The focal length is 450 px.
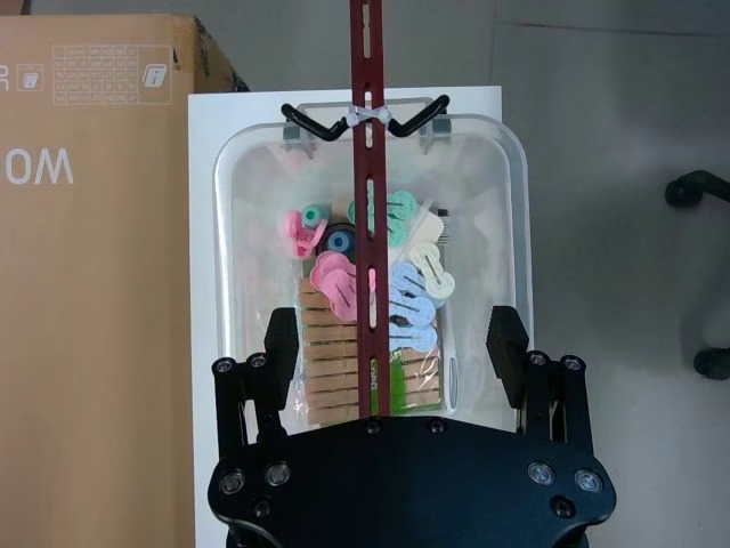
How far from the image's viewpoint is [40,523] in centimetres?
48.3

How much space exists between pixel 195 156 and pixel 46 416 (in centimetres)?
32.6

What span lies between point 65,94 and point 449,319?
467 mm

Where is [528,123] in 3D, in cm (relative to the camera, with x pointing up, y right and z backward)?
(33.4, 36.7, -98.5)

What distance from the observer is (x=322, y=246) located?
42.0 centimetres

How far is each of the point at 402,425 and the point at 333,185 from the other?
31.4cm

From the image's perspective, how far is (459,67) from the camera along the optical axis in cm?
98.1

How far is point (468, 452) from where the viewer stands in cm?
11.5

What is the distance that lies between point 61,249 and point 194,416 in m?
0.23

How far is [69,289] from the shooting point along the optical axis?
478 mm

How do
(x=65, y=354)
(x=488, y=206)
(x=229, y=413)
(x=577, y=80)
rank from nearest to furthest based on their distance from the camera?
(x=229, y=413) < (x=488, y=206) < (x=65, y=354) < (x=577, y=80)

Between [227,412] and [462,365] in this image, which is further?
[462,365]

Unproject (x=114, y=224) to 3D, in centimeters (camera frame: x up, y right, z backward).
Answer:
(5.4, -26.6, -47.7)

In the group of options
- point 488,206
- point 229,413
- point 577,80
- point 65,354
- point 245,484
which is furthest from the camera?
point 577,80

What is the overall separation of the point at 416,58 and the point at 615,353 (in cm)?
80.9

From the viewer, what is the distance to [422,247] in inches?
16.17

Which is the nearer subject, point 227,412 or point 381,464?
point 381,464

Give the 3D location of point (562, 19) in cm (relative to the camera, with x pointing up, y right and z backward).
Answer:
(55.3, 43.4, -96.2)

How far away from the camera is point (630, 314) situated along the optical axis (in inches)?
40.17

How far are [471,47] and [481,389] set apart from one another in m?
0.83

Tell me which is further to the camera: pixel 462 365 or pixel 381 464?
pixel 462 365

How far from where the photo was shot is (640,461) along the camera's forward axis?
1059 millimetres

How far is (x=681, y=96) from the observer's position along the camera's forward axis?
38.36 inches
